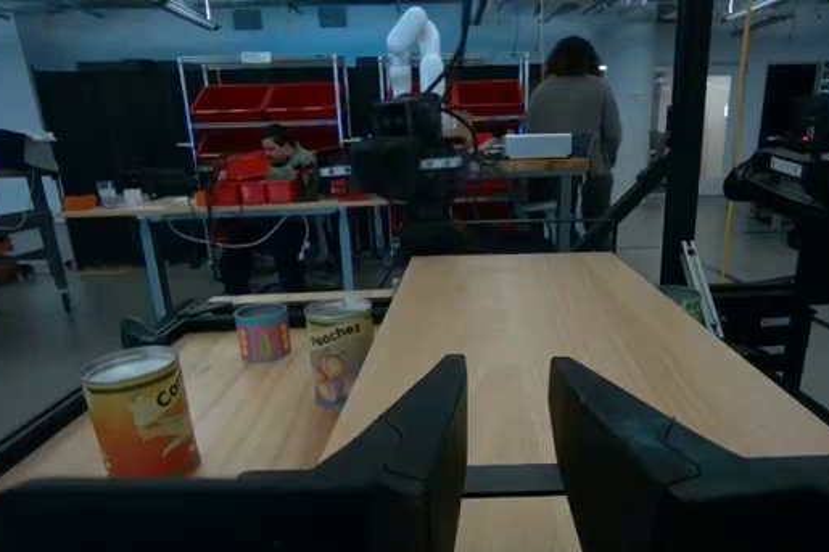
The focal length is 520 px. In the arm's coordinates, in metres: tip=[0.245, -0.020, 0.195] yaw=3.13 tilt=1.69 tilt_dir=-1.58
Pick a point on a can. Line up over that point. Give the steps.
Can: at (132, 378)
Where the gripper would land: below the image
Error right in the image: about -0.266 m
Error up in the image: about 0.257 m
Image right, in the arm's axes = (cos(yaw), sin(yaw)) = (cos(3.13), sin(3.13)) = (-1.000, 0.012)
Image up, in the arm's axes = (-sin(yaw), cos(yaw)) = (-0.012, -1.000)
Move = error right * image right + error up * image up = -0.266 * (-1.000, 0.012) + 0.257 * (-0.012, -1.000) = (0.263, -0.260) m
Target = tip + move = (0.245, -0.020) + (0.263, -0.260) = (0.508, -0.280) m
Length of the move = sqrt(0.263^2 + (-0.260)^2) = 0.370 m
Lined up to begin with (within 0.02 m)? 0.370 >= 0.02, so no
